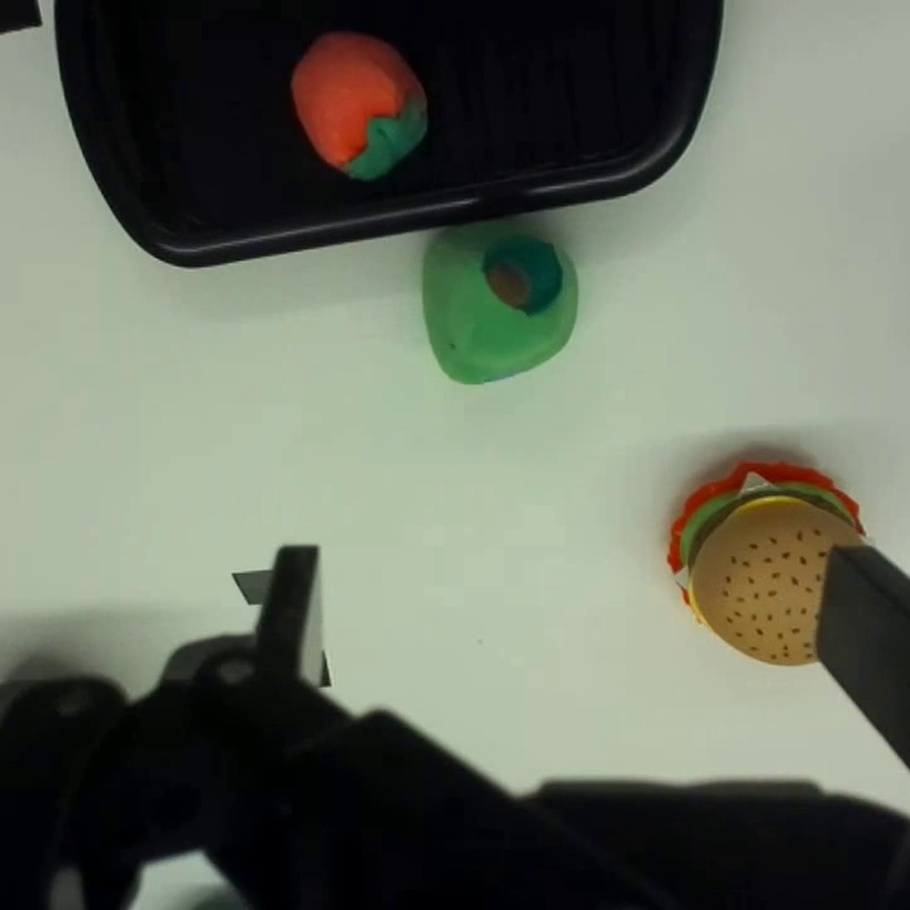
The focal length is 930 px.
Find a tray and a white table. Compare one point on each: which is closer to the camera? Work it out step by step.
Tray: at (574, 103), depth ≈ 36.8 cm
White table: at (129, 416), depth ≈ 44.7 cm
Depths: 36.8 < 44.7
Answer: tray
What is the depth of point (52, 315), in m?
0.439
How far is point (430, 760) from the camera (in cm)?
9.2
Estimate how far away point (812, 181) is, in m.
0.359
